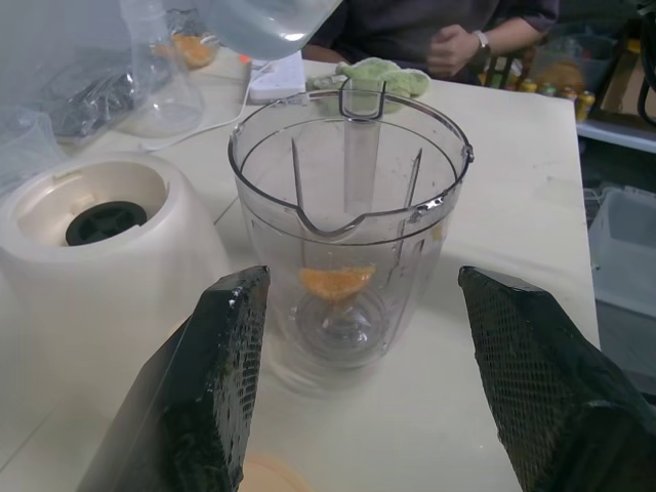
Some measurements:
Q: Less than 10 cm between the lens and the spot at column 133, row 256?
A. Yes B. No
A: B.
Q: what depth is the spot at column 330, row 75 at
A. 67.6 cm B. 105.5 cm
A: A.
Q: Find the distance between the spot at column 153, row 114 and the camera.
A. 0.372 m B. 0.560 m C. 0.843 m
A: B.
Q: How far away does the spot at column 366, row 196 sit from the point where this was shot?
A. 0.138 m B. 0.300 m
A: B.
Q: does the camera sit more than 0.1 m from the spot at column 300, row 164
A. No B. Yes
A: B.
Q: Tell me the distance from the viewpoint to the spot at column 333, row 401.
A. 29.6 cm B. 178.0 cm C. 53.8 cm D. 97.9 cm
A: A.
